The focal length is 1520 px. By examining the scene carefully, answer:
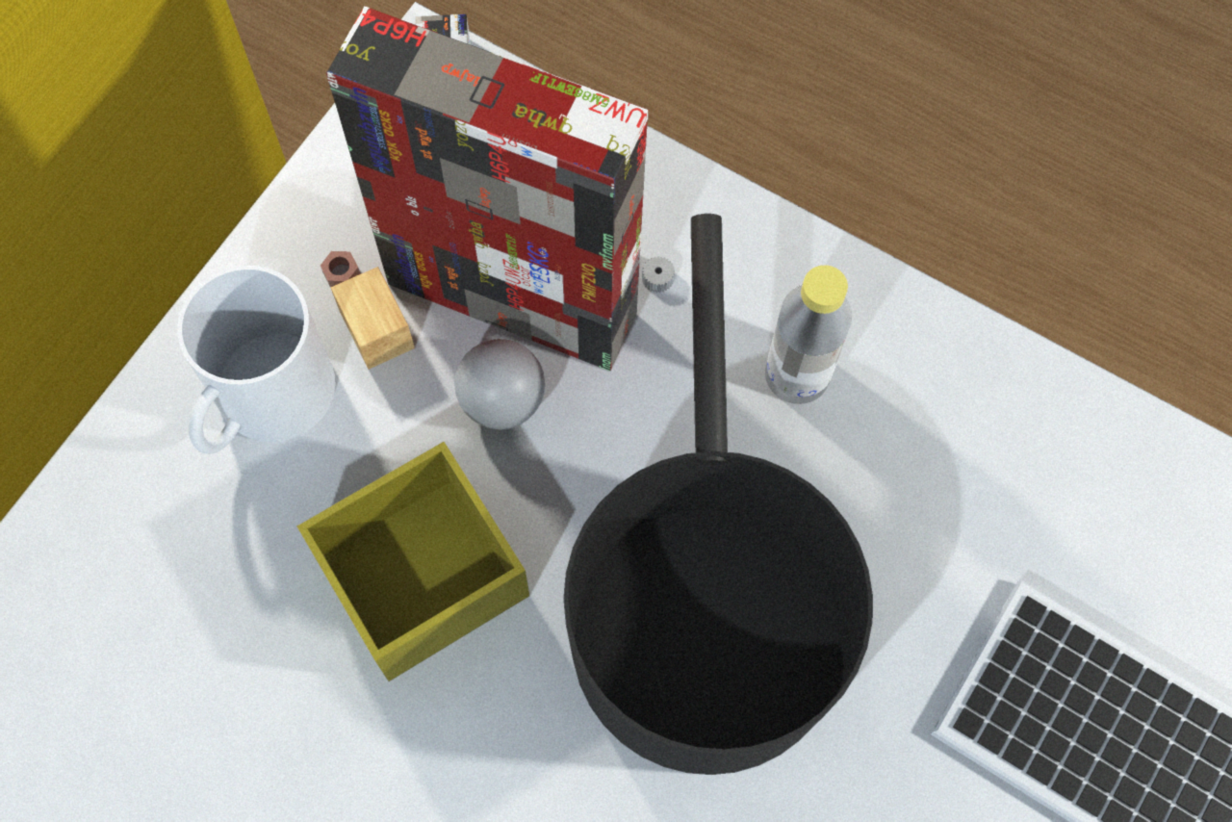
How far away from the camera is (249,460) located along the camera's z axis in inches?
44.56

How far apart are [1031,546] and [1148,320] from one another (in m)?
1.082

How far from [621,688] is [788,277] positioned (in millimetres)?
350

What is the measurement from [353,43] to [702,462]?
352mm

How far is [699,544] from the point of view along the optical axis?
110.8cm

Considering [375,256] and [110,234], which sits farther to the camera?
[110,234]

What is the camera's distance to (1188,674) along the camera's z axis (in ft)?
3.547

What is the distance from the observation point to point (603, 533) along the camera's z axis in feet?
3.460

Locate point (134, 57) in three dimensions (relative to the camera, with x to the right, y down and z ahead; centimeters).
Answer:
(-45.3, -33.3, 143.0)

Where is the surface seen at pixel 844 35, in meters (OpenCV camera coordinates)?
(0.338, -0.556, 2.247)

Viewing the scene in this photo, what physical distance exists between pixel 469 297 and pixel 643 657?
29.8 cm

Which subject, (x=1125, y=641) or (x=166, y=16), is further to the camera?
(x=166, y=16)

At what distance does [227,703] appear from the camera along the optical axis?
1.066m

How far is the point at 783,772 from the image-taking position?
3.455 ft

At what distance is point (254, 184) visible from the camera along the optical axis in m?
1.769

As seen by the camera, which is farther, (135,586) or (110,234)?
(110,234)

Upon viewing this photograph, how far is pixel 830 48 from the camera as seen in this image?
223.8 cm
